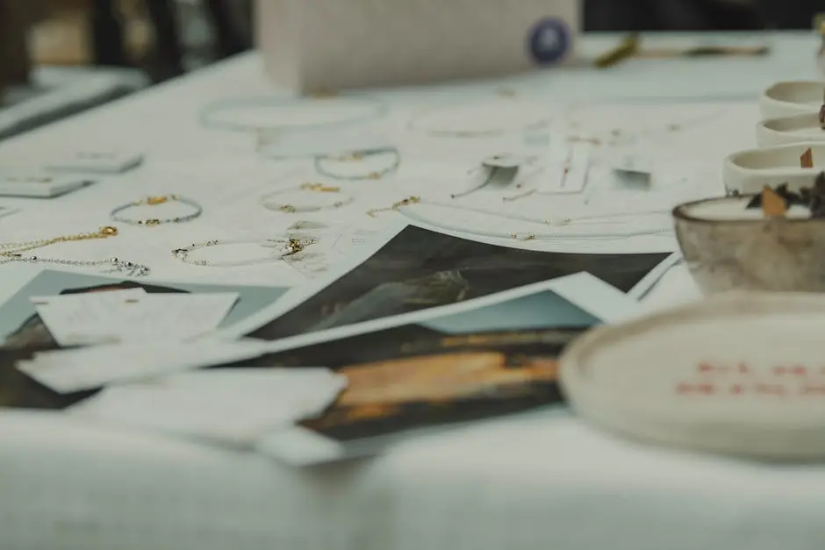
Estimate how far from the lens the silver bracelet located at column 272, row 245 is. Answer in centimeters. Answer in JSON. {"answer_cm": 86.4}
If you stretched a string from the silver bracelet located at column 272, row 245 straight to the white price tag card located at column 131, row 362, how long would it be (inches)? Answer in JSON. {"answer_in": 6.8}
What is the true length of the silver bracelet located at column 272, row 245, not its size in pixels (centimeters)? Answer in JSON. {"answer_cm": 6.6}
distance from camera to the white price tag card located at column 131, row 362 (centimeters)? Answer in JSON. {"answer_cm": 70.3}
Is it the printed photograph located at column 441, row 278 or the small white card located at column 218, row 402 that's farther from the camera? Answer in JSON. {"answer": "printed photograph"}
